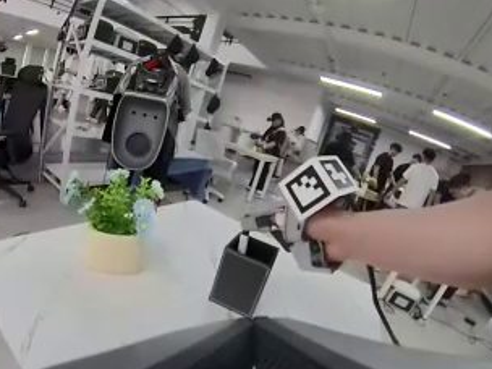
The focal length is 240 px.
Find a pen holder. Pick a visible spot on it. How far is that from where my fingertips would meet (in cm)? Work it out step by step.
Where the fingertips would meet: at (259, 313), depth ≈ 11.0 cm
Pen holder: at (245, 274), depth ≈ 40.4 cm
Forward = object depth − fingertip depth = 40.4 − 11.0 = 29.4 cm
Right of the fingertips ≈ -0.4 cm
Down from the fingertips ≈ 7.0 cm
Distance = √(forward² + right² + down²) = √(29.4² + (-0.4)² + 7.0²) = 30.2 cm
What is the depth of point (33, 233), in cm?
41.4
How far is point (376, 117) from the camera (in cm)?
456.1
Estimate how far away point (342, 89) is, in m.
4.56
